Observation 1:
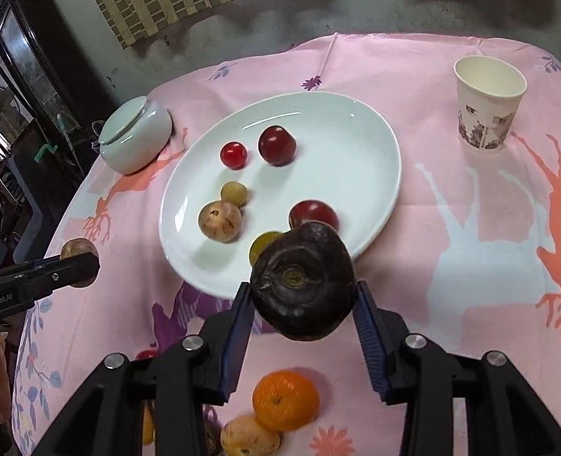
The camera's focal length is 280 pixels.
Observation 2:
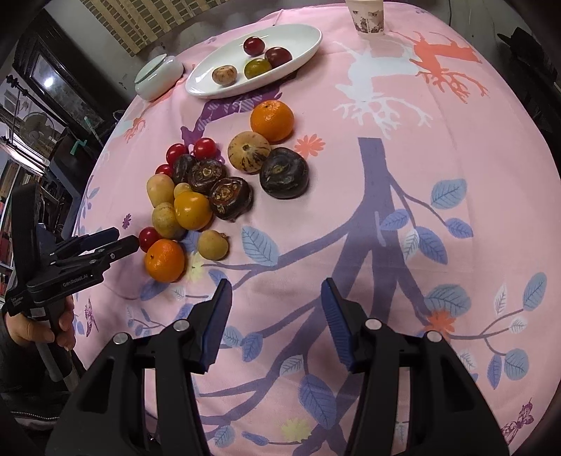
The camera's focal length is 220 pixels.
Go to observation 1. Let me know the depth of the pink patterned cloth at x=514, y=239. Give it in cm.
16.9
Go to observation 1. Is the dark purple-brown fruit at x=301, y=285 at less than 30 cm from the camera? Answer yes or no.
yes
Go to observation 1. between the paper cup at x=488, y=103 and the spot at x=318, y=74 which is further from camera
spot at x=318, y=74
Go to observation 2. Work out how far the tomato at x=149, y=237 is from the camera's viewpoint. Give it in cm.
21.6
